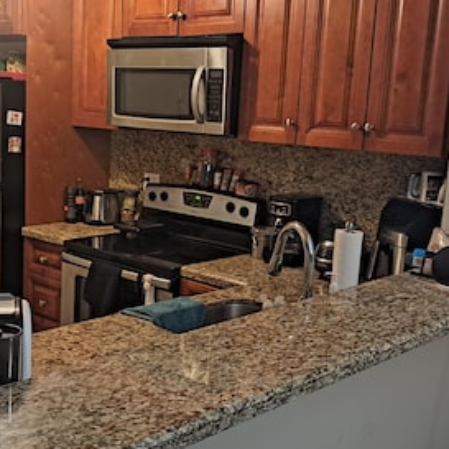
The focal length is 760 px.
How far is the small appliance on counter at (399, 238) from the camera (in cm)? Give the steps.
Edge pixels: (405, 197), (385, 276)
Actual span ≈ 30.7 cm
Span in the image = √((405 - 385)² + (276 - 197)²) = 81 px
Depth = focal length · actual span / span in the image = 760 · 30.7 / 81 = 288.0 cm
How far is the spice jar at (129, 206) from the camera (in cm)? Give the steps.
Edge pixels: (130, 189), (127, 223)
Actual span ≈ 18.1 cm
Span in the image = √((130 - 127)² + (223 - 189)²) = 34 px
Depth = focal length · actual span / span in the image = 760 · 18.1 / 34 = 404.6 cm
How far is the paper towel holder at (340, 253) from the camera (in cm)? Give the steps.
Edge pixels: (348, 222), (341, 290)
Actual span ≈ 26.0 cm
Span in the image = √((348 - 341)² + (290 - 222)²) = 68 px
Depth = focal length · actual span / span in the image = 760 · 26.0 / 68 = 290.6 cm
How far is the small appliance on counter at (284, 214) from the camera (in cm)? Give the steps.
Edge pixels: (295, 192), (295, 266)
Actual span ≈ 31.1 cm
Span in the image = 266 - 192 = 74 px
Depth = focal length · actual span / span in the image = 760 · 31.1 / 74 = 319.4 cm
